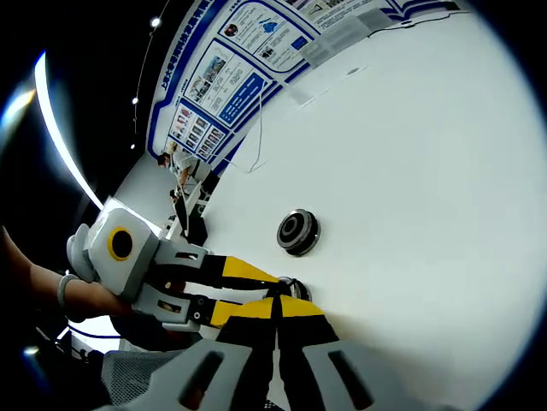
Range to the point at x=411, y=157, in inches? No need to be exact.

5 in.

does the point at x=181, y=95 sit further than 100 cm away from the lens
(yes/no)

Yes.

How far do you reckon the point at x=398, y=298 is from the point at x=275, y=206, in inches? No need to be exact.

8 in.

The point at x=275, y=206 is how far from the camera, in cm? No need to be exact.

26 cm.

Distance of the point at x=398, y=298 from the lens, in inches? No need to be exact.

3 in.

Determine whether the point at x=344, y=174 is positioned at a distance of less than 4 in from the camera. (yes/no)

No.

